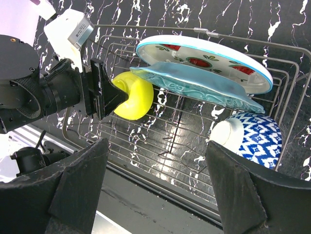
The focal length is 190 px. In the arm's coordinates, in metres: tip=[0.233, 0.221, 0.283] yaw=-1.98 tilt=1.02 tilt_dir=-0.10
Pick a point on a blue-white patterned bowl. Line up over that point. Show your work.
Blue-white patterned bowl: at (252, 134)
Going straight down, the gripper lands at: (215, 136)
Offset right in the image ≈ 0.069 m
Offset up in the image ≈ 0.005 m
Image right, in the arm's axes = (cos(yaw), sin(yaw)) = (cos(-1.98), sin(-1.98)) = (-0.398, -0.917)
Image up, in the arm's axes = (-sin(yaw), cos(yaw)) = (0.917, -0.398)
Move = offset right × image right + offset up × image up = 0.069 × (-0.398, -0.917) + 0.005 × (0.917, -0.398) = (-0.023, -0.065) m
Target = tip + move = (0.233, 0.221) + (-0.023, -0.065) = (0.210, 0.156) m
Length of the move = √((-0.023)² + (-0.065)²) = 0.069 m
Already lined up (within 0.02 m)? 0.069 ≥ 0.02, so no
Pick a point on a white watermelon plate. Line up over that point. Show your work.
White watermelon plate: at (203, 55)
Going straight down, the gripper lands at: (215, 136)
Offset right in the image ≈ 0.015 m (as if seen from straight overhead; perspective puts the point's pixel left of the landing spot)
Offset up in the image ≈ 0.112 m
Image right, in the arm's axes = (cos(yaw), sin(yaw)) = (cos(-1.98), sin(-1.98)) = (-0.398, -0.917)
Image up, in the arm's axes = (-sin(yaw), cos(yaw)) = (0.917, -0.398)
Move = offset right × image right + offset up × image up = 0.015 × (-0.398, -0.917) + 0.112 × (0.917, -0.398) = (0.097, -0.058) m
Target = tip + move = (0.233, 0.221) + (0.097, -0.058) = (0.330, 0.163) m
Length of the move = √(0.097² + (-0.058)²) = 0.113 m
Already lined up (within 0.02 m)? 0.113 ≥ 0.02, so no
